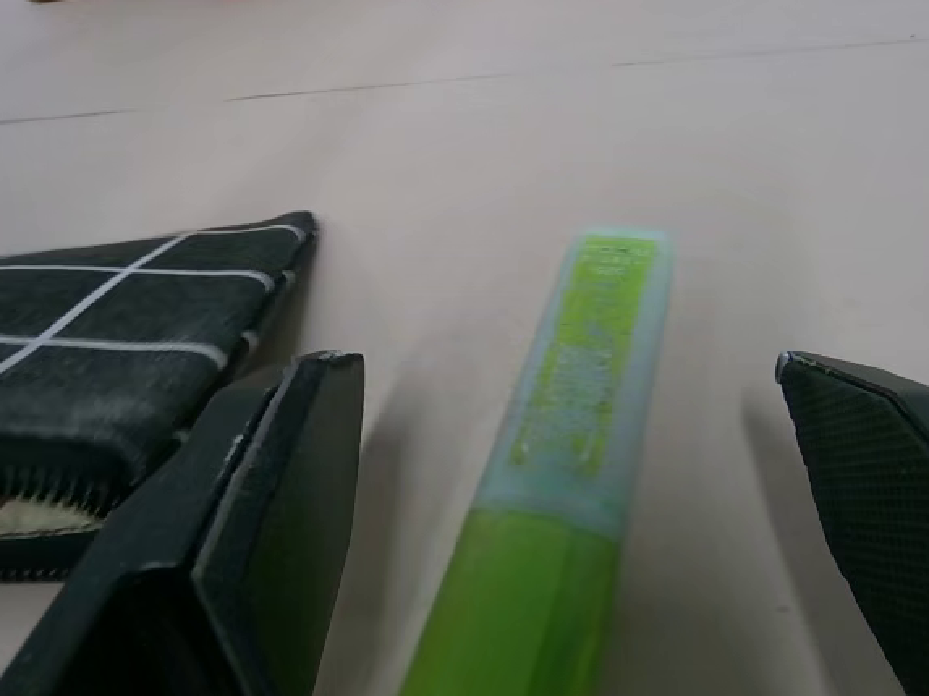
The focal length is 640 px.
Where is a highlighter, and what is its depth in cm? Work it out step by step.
Location: (555, 486)
Opposite edges: (492, 452), (628, 504)
Apparent size = sqrt((628 - 492)**2 + (504 - 452)**2) = 146 px
True size ~ 2.2 cm
Distance from the camera = focal length * true size / apparent size = 640 * 2.2 / 146 = 9.6 cm
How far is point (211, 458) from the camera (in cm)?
6.2
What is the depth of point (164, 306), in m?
0.127
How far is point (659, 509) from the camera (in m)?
0.101
